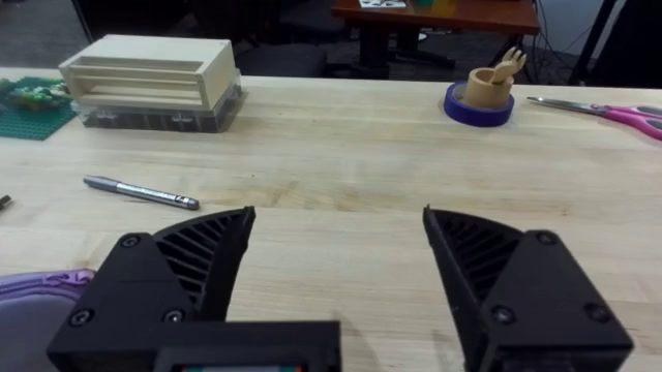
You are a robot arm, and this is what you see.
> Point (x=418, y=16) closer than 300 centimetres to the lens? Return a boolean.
true
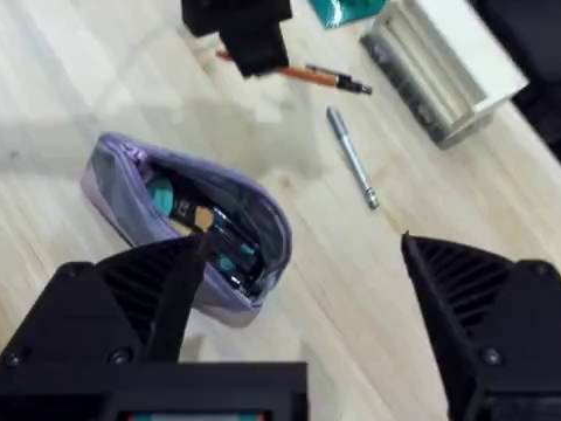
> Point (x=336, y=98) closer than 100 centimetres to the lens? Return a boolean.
true
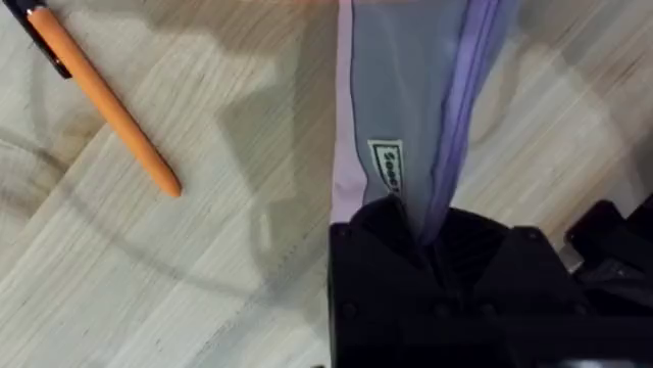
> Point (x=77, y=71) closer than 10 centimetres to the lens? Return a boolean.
false
